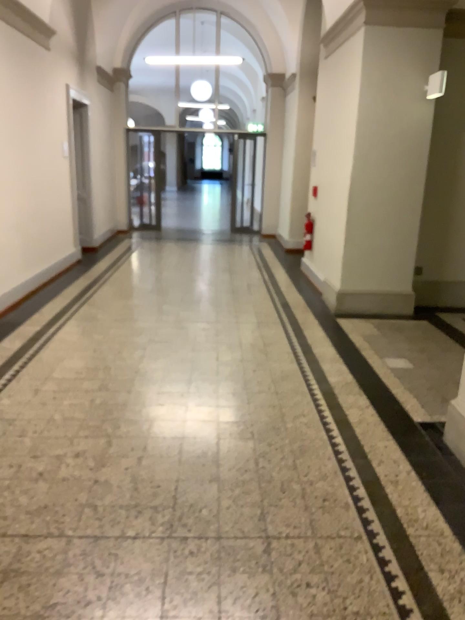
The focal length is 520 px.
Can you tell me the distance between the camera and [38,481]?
2510mm

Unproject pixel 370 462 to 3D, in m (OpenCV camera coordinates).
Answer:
(0.73, 0.84, 2.74)

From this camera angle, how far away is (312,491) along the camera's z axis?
2502 millimetres

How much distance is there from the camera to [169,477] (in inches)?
102

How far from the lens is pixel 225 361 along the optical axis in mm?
4109

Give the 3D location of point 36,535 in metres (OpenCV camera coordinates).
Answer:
(-0.81, 0.96, 2.16)

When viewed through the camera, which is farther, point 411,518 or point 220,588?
point 411,518

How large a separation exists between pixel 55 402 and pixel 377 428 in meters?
2.02

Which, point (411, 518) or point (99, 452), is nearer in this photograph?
point (411, 518)

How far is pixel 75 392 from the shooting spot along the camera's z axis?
3.47 meters

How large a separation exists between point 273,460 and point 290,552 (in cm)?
68

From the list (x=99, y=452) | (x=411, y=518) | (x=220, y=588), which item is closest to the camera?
(x=220, y=588)

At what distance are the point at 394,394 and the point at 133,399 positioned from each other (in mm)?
1764

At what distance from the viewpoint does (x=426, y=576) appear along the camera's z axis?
2.00m

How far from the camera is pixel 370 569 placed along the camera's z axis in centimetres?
202

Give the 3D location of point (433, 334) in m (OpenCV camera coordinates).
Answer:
(1.93, 0.30, 4.97)

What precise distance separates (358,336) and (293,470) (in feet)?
7.69

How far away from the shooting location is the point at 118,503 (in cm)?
237

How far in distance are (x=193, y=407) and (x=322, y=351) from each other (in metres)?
1.46

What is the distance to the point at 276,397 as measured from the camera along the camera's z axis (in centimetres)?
350

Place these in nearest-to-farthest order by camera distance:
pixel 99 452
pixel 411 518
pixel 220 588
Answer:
pixel 220 588, pixel 411 518, pixel 99 452

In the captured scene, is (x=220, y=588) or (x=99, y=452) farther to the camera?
(x=99, y=452)

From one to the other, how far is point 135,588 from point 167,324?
316 cm
